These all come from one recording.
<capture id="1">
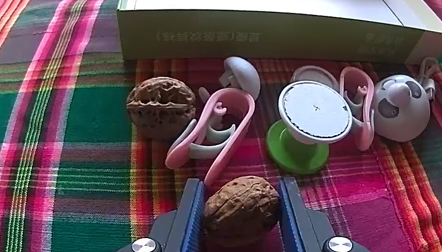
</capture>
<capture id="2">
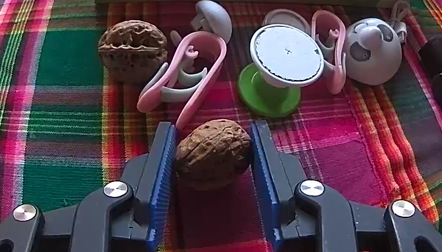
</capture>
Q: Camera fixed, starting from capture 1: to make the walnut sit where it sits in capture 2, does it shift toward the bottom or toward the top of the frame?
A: toward the top
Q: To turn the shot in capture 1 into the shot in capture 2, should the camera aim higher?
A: no
